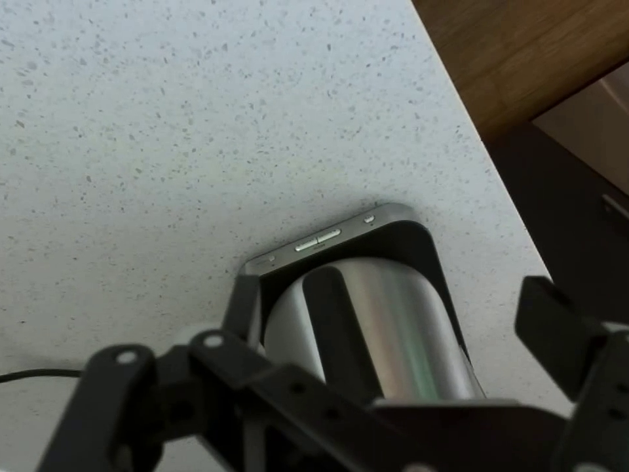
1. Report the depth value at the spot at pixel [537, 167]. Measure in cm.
Its depth is about 117.6 cm.
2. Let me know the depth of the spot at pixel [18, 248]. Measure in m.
About 0.378 m from the camera.
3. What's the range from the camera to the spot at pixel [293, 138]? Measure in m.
Approximately 0.361 m.
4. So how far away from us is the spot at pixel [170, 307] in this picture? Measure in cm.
About 43.8 cm.
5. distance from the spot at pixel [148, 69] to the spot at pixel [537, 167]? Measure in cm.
Somewhere around 107.6 cm.
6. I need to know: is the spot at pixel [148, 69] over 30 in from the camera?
No
